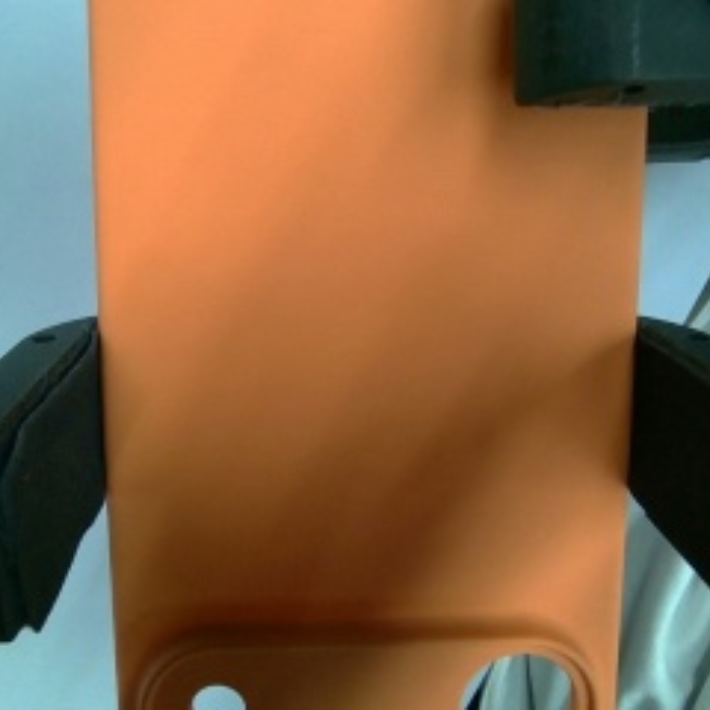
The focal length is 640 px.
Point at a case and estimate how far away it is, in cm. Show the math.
Position in the image: (362, 297)
Edge pixels: (105, 354), (631, 354)
Span in the image = 631 − 105 = 526 px
True span ≈ 6.8 cm
Depth = focal length × true span ÷ span in the image = 640 × 6.8 ÷ 526 = 8.3 cm
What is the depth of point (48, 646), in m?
0.172
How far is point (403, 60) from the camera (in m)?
0.078
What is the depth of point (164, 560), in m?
0.085
